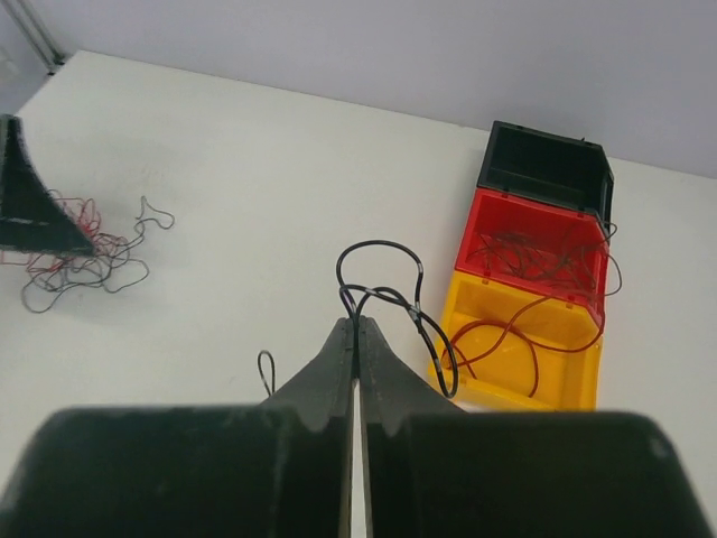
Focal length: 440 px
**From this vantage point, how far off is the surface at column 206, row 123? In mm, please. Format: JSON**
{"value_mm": 687}

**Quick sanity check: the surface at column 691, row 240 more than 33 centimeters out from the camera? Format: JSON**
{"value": true}

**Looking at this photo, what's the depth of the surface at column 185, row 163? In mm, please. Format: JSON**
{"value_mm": 647}

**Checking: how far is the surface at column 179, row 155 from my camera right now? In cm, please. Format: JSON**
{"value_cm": 65.5}

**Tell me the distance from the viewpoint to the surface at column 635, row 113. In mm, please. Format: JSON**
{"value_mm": 587}

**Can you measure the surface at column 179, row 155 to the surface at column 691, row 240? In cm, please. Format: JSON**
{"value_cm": 73.4}

